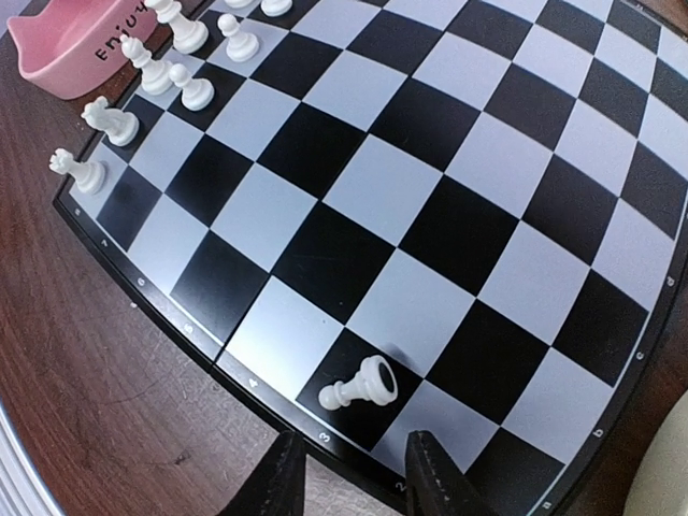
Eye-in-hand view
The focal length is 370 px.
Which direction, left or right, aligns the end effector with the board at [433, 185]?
right

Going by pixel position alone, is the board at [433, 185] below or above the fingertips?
above

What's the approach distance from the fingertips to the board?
6.1cm

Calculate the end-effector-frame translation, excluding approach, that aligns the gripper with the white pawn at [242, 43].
left 5.1cm, then up 11.8cm

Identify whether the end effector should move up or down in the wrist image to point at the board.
up

